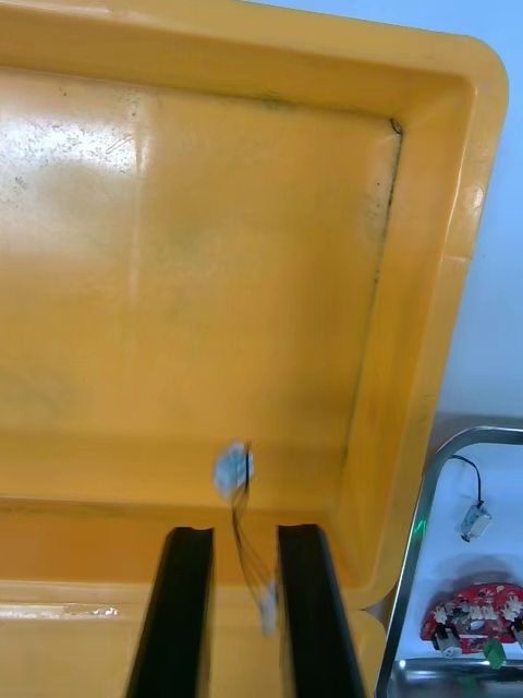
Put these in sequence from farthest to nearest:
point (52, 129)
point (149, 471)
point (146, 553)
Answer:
point (149, 471)
point (146, 553)
point (52, 129)

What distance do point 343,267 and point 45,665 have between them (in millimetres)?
379

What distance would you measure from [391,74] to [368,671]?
34.4cm

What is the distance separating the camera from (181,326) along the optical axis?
10.82 inches

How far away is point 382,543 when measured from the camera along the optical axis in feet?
0.809

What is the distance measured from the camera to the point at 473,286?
28.3 cm

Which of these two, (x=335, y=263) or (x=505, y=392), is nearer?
(x=335, y=263)

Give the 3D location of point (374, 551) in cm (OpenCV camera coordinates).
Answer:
(7.3, 12.6, 25.2)

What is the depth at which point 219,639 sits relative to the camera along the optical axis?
0.339 m

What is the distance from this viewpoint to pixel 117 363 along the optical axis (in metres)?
0.278

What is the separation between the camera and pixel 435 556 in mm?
333

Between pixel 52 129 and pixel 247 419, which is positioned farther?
pixel 247 419

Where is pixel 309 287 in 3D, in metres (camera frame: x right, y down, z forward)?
(0.038, -0.033, 0.274)

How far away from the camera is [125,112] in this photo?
0.793 feet

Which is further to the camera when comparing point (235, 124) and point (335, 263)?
point (335, 263)

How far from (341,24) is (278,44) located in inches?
1.12

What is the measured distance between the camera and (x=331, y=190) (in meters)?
0.260

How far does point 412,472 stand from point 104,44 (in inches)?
10.55

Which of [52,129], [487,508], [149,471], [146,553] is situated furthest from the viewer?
[487,508]

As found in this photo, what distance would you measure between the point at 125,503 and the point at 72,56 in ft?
0.901

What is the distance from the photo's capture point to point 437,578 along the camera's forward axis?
33.9 cm

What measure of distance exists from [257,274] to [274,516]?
17.4 cm

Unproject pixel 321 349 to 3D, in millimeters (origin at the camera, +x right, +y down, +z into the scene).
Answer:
(47, 7, 285)
